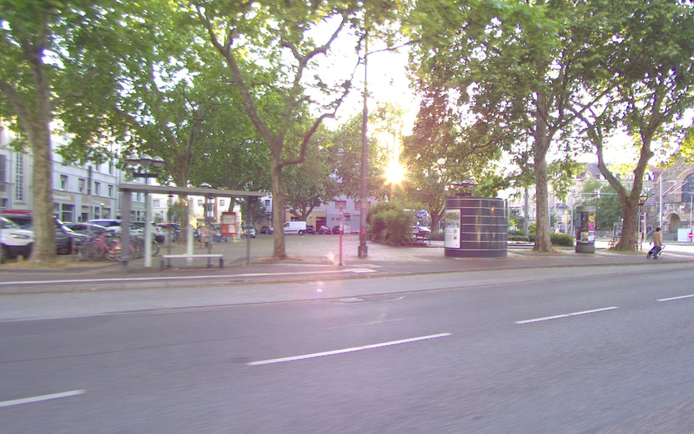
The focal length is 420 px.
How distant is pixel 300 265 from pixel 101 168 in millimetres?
54146

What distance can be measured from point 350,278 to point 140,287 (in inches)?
222

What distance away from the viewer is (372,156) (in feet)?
214

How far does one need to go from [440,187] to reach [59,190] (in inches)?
1877

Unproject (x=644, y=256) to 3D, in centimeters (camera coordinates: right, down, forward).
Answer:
(1499, 193, 2079)

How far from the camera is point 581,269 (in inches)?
623

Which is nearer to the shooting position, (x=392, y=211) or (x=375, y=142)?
(x=392, y=211)

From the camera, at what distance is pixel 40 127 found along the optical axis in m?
13.9

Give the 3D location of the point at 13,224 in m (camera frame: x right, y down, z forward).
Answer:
(-11.99, 0.26, 15.47)

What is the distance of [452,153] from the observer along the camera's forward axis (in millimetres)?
27601

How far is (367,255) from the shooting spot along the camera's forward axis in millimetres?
19206

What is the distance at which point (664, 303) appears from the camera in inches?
330

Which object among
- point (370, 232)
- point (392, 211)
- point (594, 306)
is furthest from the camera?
point (370, 232)

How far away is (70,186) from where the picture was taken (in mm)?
50200

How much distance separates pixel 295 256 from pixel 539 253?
41.5 feet

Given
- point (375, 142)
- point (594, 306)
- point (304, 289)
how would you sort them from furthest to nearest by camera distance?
point (375, 142), point (304, 289), point (594, 306)

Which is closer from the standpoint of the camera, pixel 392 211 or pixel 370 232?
pixel 392 211

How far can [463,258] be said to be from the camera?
1864 centimetres

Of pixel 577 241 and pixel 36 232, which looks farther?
pixel 577 241

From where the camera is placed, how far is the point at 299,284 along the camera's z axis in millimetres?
11503

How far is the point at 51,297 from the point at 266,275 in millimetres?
5237

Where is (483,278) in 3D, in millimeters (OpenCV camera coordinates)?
(4332, 1867, 13251)

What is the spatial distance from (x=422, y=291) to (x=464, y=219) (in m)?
9.43
